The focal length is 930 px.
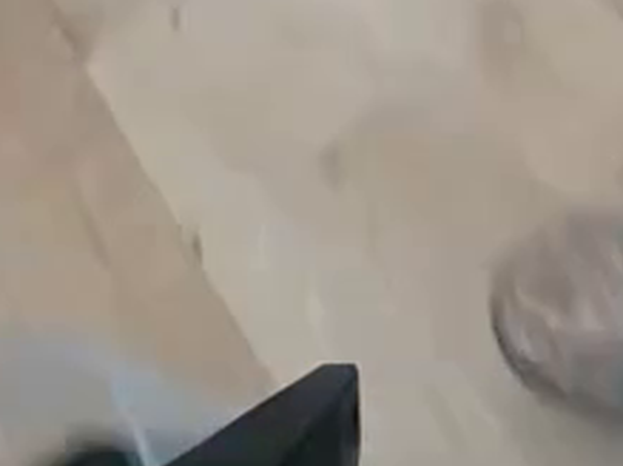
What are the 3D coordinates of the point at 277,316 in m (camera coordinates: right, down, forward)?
(-0.009, 0.024, 0.273)

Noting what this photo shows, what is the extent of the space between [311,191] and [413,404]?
73 millimetres

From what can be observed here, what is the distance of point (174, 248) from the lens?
29.8 cm

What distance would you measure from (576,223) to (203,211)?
120 millimetres

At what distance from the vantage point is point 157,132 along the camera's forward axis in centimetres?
31.6

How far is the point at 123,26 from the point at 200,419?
0.472 ft

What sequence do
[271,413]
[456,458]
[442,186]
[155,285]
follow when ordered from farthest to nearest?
1. [155,285]
2. [442,186]
3. [456,458]
4. [271,413]

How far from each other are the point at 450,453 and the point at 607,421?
0.137 feet

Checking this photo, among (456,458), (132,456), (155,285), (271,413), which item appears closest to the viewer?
(271,413)

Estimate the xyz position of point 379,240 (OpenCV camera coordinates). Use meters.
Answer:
(0.020, 0.002, 0.262)

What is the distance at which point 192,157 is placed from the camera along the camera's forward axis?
30.5cm

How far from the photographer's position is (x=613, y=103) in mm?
237

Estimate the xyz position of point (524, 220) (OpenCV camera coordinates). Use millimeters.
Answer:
(58, -3, 241)

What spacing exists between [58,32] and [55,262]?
0.089m

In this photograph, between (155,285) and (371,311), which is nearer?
(371,311)

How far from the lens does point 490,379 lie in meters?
0.235

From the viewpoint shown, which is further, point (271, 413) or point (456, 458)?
point (456, 458)

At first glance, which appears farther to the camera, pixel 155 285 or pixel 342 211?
pixel 155 285

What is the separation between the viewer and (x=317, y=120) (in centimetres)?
28.5

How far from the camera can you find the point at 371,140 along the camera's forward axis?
0.273 metres

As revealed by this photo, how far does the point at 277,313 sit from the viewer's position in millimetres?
273

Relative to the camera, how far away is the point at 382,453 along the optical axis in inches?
9.62

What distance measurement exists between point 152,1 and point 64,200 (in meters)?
0.075
